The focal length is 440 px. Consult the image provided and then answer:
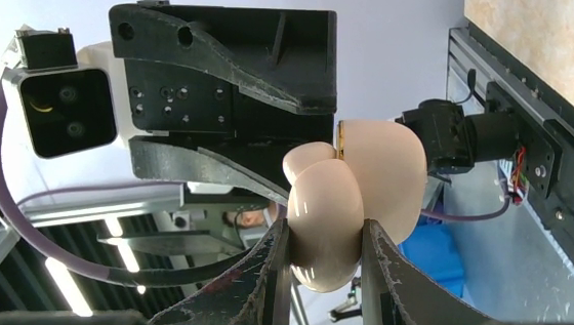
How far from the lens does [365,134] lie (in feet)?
0.476

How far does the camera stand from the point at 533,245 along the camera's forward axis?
53.3 cm

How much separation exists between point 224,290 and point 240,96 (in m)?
0.147

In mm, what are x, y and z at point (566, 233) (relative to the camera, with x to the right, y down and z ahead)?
(303, 77, 446)

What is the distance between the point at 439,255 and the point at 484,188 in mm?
239

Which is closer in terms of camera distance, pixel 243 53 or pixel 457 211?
pixel 243 53

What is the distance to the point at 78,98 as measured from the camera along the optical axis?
9.31 inches

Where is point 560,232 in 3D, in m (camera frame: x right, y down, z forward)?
(0.304, 0.078, 0.458)

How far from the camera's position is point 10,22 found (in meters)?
0.798

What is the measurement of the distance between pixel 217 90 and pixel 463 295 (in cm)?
83.9

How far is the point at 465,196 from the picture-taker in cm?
80.2

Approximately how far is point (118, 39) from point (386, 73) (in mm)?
684

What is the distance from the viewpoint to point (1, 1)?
0.781 m

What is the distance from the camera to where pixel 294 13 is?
199 mm

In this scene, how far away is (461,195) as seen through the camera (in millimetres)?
833

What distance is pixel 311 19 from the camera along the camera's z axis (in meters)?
0.198

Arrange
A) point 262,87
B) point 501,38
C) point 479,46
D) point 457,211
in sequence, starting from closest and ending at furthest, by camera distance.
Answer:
point 262,87 < point 501,38 < point 479,46 < point 457,211

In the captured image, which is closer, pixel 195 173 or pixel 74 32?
pixel 195 173

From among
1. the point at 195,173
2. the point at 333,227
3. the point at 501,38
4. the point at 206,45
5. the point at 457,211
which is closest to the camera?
the point at 333,227

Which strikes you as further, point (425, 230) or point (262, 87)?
point (425, 230)

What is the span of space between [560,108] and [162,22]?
43.8 centimetres

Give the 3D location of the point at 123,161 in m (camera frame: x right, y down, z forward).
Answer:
(-0.330, -0.002, 0.949)

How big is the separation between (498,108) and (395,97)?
0.293m
